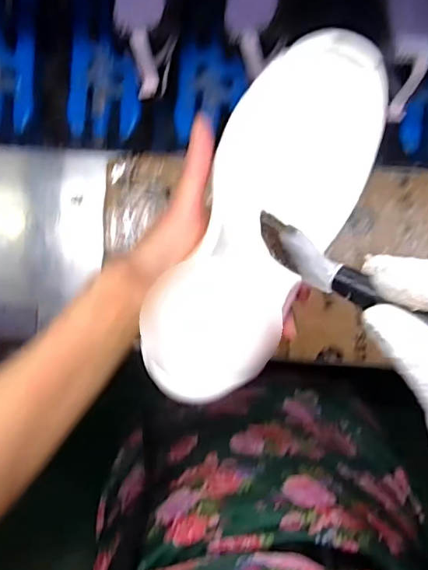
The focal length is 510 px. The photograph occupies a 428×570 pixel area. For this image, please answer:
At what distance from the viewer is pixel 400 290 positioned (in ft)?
0.80

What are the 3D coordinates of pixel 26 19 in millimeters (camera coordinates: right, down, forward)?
(-231, -323, 670)

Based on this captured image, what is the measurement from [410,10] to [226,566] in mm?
569

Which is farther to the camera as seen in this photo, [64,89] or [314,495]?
[64,89]

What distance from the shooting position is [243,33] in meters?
0.56

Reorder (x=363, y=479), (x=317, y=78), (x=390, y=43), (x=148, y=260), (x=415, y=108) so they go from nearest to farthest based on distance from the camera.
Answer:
1. (x=317, y=78)
2. (x=148, y=260)
3. (x=363, y=479)
4. (x=390, y=43)
5. (x=415, y=108)

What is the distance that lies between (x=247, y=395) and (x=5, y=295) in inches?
12.77

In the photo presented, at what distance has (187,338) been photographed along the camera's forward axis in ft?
1.10

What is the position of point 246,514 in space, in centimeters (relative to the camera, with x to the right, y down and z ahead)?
(2.4, 17.1, 36.7)

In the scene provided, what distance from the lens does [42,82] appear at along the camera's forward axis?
2.217 ft

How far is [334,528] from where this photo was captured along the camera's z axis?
1.162 feet

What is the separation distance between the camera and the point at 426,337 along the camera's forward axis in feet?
0.81

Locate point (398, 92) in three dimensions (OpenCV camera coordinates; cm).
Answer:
(20.3, -20.8, 58.5)

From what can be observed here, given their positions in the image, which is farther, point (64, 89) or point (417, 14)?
point (64, 89)

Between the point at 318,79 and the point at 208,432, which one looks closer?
the point at 318,79

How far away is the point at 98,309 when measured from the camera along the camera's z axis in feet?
1.11

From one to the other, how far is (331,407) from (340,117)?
424 millimetres

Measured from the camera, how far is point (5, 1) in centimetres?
66.6

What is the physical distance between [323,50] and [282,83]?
2.6 centimetres

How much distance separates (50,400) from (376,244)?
429 millimetres

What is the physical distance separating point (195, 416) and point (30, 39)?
0.51m

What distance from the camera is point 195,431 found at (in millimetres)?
523

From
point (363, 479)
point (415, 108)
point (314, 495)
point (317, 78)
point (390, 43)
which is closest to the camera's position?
point (317, 78)
